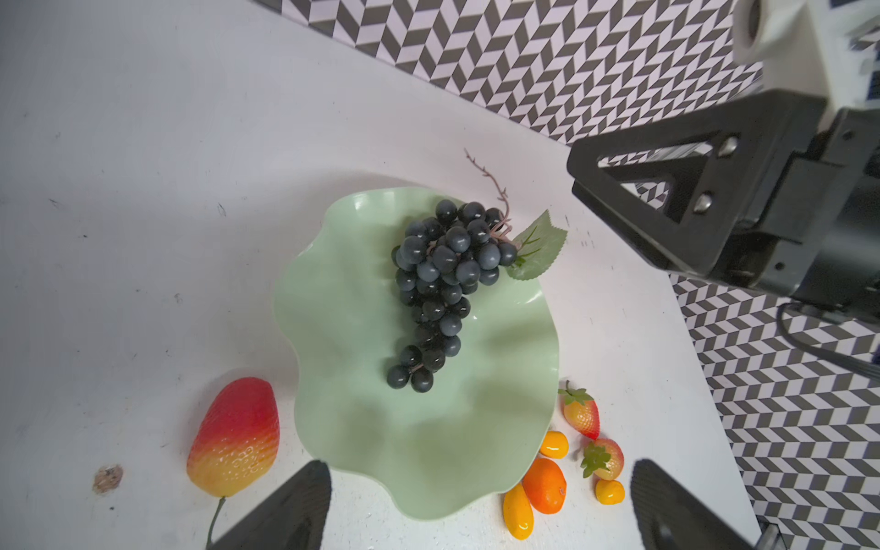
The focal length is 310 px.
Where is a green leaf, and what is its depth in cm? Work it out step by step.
Location: (542, 239)
Opposite edges: (520, 234), (549, 267)
Apparent span = √((549 − 520)² + (267 − 234)²) = 44 px
Actual span ≈ 3.4 cm
Distance from the camera = focal length × actual span ÷ apparent span = 310 × 3.4 ÷ 44 = 24.0 cm
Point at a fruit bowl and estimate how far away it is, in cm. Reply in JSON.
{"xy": [447, 445], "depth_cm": 23.1}
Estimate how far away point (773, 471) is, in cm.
56.0
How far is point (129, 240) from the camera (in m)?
0.184
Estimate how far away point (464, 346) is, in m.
0.290
